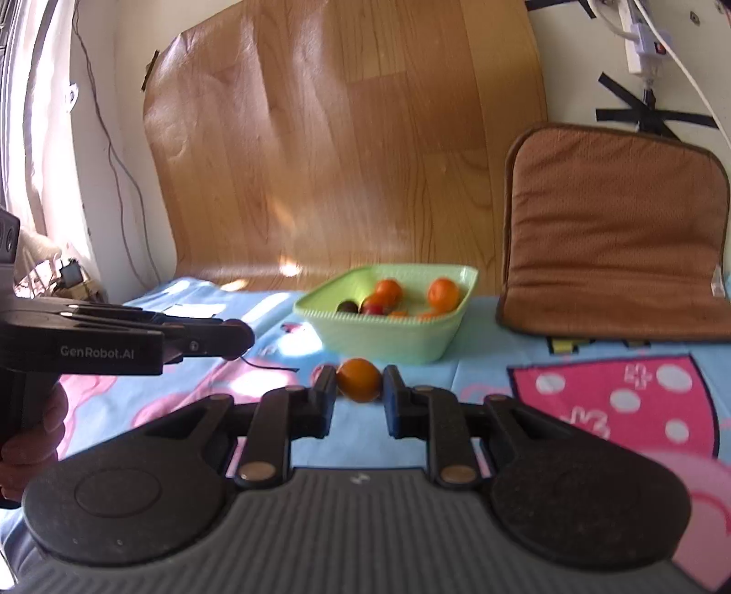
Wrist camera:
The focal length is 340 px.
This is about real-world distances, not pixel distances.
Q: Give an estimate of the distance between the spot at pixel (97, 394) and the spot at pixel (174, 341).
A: about 30.0 cm
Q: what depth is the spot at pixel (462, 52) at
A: about 34.1 cm
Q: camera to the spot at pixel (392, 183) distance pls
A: about 47.3 cm
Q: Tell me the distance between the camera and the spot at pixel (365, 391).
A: about 13.4 cm
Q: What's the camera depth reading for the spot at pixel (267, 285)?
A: about 60.7 cm
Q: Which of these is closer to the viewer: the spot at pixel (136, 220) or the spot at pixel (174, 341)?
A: the spot at pixel (174, 341)
